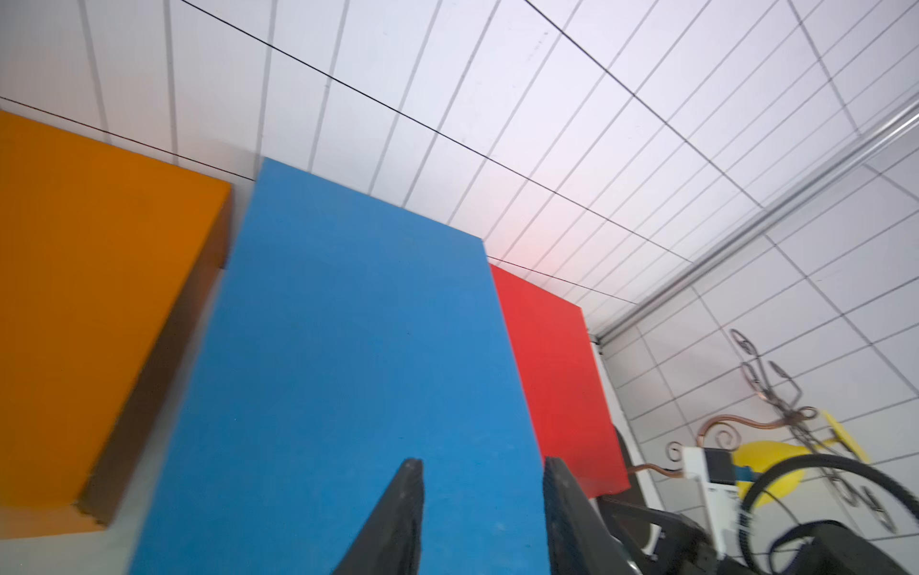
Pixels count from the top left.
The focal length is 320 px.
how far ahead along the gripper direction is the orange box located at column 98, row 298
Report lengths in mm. 176 mm
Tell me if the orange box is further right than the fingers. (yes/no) no
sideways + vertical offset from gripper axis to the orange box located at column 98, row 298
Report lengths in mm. 314 mm to the left, then 42 mm down
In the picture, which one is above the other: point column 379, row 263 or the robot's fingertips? point column 379, row 263
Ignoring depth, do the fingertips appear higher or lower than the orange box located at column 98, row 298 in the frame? lower
